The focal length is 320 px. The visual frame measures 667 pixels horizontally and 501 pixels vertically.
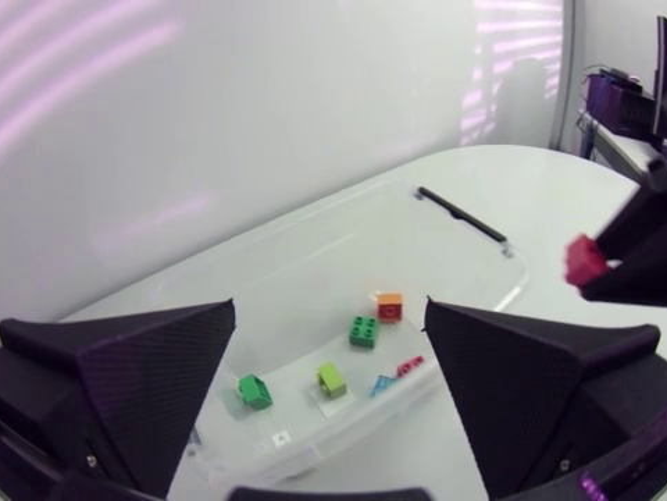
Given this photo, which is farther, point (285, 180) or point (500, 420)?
point (285, 180)

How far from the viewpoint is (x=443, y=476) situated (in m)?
0.249

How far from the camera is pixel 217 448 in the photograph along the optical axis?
292 millimetres

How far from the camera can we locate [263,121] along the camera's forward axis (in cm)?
50.1

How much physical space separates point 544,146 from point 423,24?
1036 mm

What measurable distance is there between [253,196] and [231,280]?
324 mm

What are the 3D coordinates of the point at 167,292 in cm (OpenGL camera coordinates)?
(-14.3, -3.9, -24.5)

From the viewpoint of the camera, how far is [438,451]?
271 mm

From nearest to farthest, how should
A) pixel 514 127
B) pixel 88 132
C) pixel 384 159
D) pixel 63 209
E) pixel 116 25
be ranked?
pixel 116 25, pixel 88 132, pixel 63 209, pixel 384 159, pixel 514 127

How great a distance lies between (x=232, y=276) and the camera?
0.913 feet

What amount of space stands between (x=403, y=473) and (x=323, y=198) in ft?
1.763

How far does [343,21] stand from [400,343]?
0.541 m

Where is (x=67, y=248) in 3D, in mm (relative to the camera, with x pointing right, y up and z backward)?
(-464, -7, -406)

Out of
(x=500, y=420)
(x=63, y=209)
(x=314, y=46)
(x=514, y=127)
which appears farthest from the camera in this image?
(x=514, y=127)

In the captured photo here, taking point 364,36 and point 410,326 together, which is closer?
point 410,326

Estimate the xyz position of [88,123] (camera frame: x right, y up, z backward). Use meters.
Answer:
(-0.367, 0.182, -0.336)

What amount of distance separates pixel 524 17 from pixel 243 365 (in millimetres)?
1222

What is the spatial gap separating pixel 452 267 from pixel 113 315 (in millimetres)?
539

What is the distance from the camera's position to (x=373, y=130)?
25.03 inches

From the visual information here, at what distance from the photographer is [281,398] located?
338 mm

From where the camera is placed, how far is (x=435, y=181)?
0.649m

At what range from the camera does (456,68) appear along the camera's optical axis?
26.12 inches

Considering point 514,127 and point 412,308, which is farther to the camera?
point 514,127
